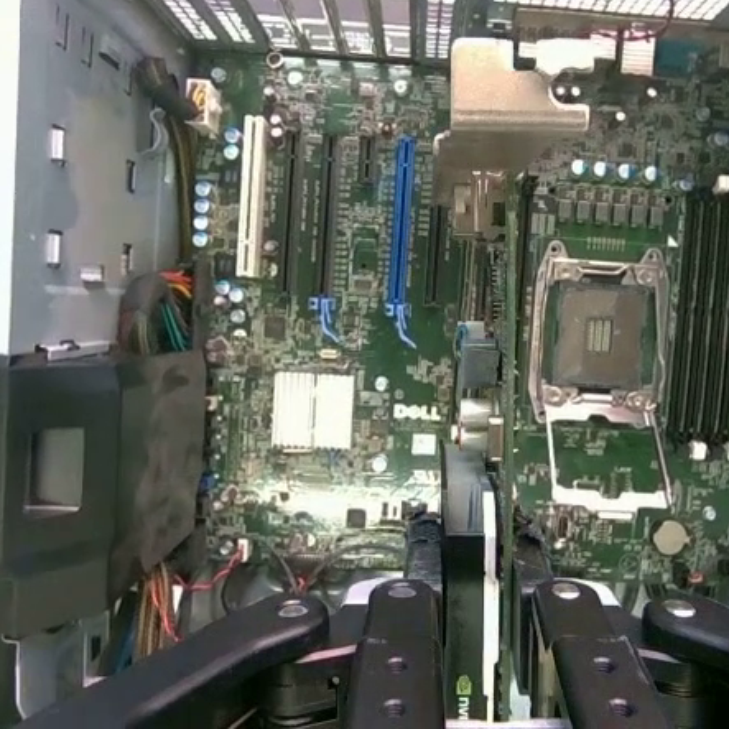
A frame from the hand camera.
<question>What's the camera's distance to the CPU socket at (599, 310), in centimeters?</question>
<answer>Maybe 36.5 centimeters.</answer>
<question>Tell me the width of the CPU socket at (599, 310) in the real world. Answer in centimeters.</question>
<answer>It measures about 7.6 centimeters.</answer>
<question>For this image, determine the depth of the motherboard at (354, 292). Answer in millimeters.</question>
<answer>Roughly 362 millimeters from the viewpoint.</answer>
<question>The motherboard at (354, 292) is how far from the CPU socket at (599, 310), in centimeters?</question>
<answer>About 13.8 centimeters apart.</answer>
